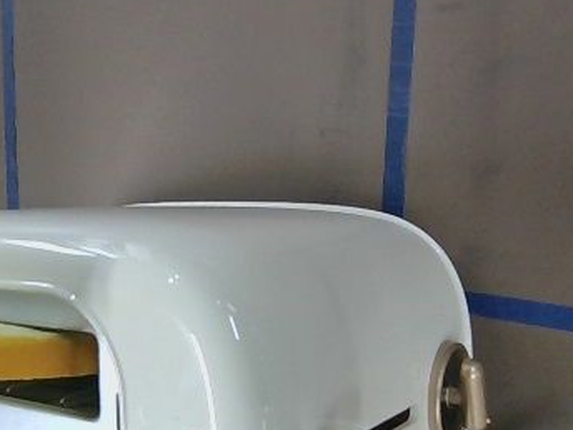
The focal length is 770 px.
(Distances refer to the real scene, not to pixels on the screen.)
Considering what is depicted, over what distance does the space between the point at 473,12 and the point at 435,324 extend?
0.126m

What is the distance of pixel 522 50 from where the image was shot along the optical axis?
1.007 feet

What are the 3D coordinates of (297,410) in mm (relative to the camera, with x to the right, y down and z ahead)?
(3, 51, 197)

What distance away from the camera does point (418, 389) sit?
0.851 feet

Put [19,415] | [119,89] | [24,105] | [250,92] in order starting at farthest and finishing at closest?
1. [24,105]
2. [119,89]
3. [250,92]
4. [19,415]

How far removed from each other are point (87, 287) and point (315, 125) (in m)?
0.170

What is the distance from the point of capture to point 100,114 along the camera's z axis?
422mm

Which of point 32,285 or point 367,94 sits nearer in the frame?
point 32,285

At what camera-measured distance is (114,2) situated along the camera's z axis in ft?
1.340

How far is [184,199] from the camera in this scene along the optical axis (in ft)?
1.309

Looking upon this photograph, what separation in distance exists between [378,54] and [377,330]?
0.140m

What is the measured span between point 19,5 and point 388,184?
9.71 inches

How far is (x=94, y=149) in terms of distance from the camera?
42.8 centimetres

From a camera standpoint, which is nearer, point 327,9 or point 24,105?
point 327,9

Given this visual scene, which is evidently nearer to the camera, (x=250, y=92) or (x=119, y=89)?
(x=250, y=92)

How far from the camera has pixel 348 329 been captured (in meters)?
0.231

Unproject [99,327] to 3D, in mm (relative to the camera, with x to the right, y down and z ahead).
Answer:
(-52, 31, 211)

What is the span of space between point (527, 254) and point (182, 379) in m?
0.172

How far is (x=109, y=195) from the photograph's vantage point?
0.425 m

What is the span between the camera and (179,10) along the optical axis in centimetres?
38.8

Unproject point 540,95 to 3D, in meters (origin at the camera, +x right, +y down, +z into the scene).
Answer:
(0.098, -0.046, 0.305)

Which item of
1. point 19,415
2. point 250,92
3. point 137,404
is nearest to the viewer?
point 137,404

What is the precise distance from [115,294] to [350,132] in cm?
16.8
